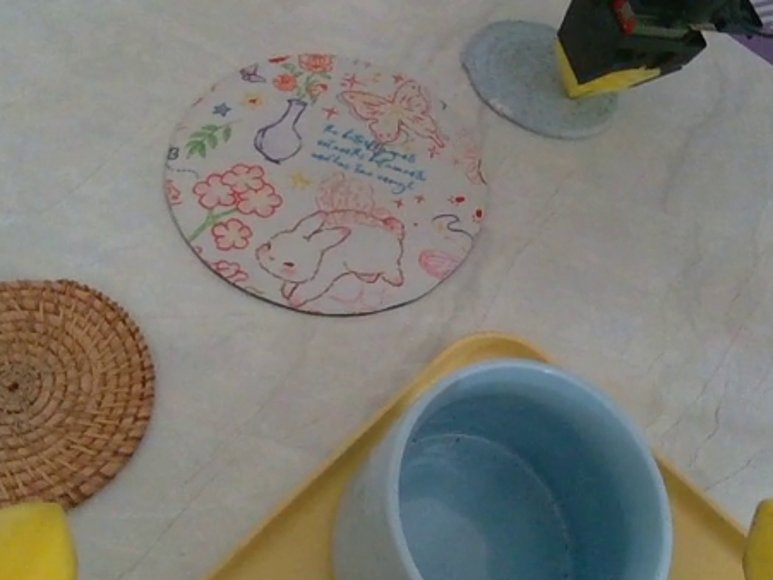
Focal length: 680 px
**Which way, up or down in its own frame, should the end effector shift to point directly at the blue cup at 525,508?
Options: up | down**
down

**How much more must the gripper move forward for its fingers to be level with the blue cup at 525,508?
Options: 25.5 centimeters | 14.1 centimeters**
14.1 centimeters

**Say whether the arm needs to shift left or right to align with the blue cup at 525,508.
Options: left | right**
right

